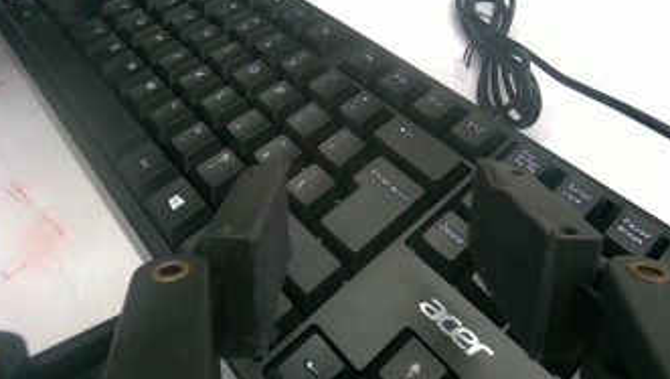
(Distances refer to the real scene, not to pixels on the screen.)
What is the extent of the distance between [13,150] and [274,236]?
17.5 cm

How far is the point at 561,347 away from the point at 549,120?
0.469ft

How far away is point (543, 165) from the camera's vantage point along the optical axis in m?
0.15

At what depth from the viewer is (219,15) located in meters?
0.21

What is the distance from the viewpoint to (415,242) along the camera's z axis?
0.459 ft

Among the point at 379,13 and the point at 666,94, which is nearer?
the point at 666,94

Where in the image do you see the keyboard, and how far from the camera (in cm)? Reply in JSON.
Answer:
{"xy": [247, 80], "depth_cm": 18.4}

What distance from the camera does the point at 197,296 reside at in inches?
2.55

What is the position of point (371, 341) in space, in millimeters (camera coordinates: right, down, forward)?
(10, 42, 125)

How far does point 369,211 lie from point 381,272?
0.066ft

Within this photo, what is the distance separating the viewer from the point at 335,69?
185 millimetres

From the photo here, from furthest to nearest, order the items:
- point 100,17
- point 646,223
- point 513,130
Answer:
point 100,17 > point 513,130 > point 646,223

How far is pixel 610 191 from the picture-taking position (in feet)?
0.47

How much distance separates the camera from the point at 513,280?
0.274 ft

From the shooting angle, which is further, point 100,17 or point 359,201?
point 100,17

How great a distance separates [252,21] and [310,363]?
0.521 feet

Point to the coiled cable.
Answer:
(500, 59)

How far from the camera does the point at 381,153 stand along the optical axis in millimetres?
162

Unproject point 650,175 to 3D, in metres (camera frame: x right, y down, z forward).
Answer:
(0.128, -0.006, 0.175)
